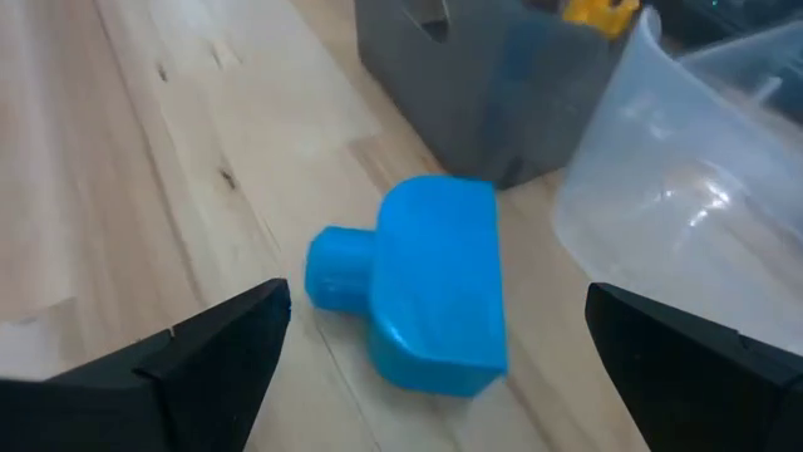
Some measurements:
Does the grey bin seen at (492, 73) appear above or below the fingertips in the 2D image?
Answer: Above
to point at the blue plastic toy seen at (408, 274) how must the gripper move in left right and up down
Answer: Left: 9 mm, up: 3 mm
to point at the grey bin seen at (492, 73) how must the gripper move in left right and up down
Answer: Right: 18 mm, up: 56 mm
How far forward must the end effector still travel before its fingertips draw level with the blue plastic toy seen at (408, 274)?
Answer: ~8 mm
